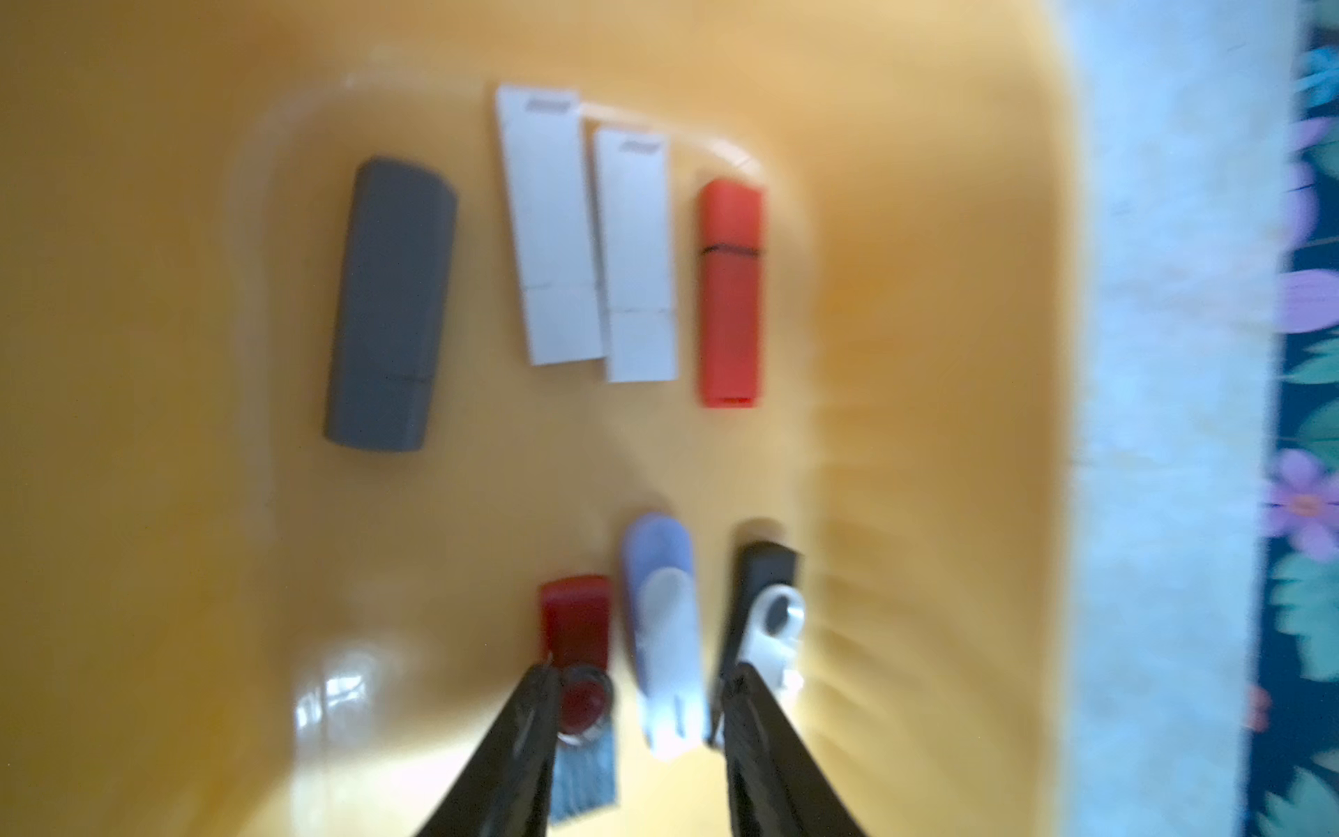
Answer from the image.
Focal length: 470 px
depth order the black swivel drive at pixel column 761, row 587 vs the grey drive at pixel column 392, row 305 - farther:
The black swivel drive
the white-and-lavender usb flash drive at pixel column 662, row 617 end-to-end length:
5.8 centimeters
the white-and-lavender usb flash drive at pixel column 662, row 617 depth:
11.2 centimeters
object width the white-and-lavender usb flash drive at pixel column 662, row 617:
1.7 centimeters
